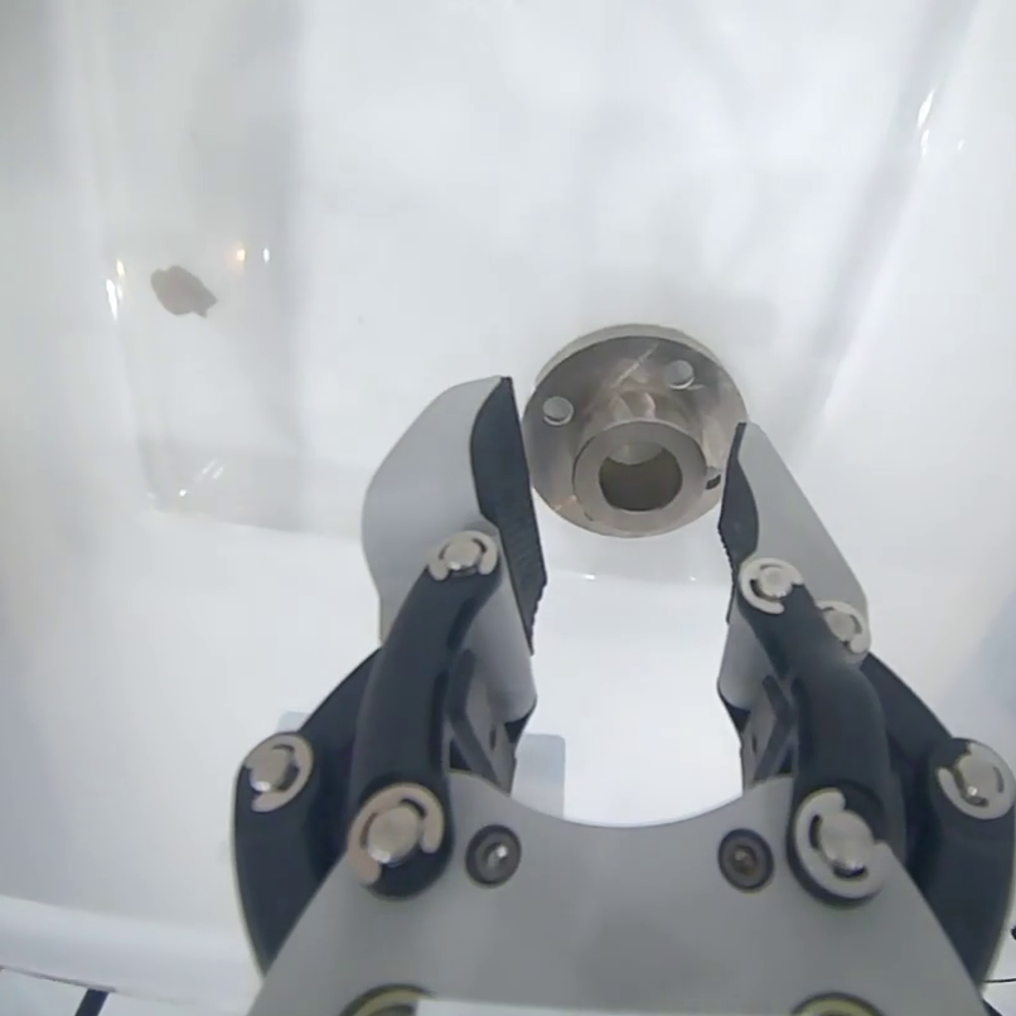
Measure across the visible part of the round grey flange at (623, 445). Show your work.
Actual size ≈ 4.3 cm
Edges: (596, 530), (662, 329)
Apparent size = √((662 − 596)² + (530 − 329)²) = 212 px
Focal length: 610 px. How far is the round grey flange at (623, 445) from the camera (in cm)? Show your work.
Depth = focal length × actual size ÷ apparent size = 610 × 4.3 ÷ 212 = 12.4 cm
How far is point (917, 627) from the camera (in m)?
0.185
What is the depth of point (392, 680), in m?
0.077
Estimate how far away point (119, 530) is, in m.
0.157
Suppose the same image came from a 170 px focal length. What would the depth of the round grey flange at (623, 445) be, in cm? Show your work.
Depth = focal length × actual size ÷ apparent size = 170 × 4.3 ÷ 212 = 3.4 cm
